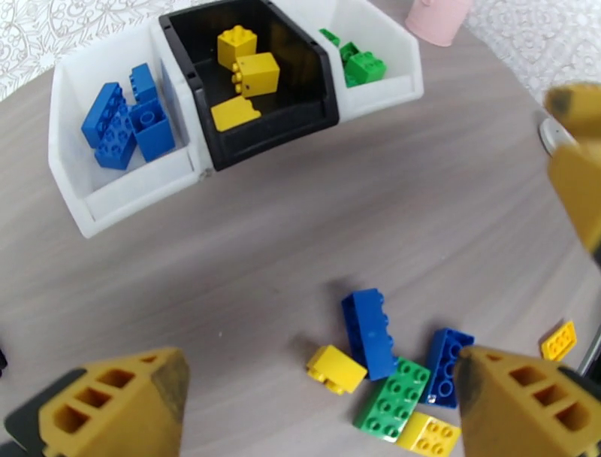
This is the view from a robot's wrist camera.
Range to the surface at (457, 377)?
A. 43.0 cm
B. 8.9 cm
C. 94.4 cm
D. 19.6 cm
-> B
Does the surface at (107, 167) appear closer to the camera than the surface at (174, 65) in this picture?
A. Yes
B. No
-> B
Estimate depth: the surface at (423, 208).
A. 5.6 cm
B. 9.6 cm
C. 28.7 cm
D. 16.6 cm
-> C
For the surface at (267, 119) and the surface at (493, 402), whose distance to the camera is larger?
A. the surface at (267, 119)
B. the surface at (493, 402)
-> A
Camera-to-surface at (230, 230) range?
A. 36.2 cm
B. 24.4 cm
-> B
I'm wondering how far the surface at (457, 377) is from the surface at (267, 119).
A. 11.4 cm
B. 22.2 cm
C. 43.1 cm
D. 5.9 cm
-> B
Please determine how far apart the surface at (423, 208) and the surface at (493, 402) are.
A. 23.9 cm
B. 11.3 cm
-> A
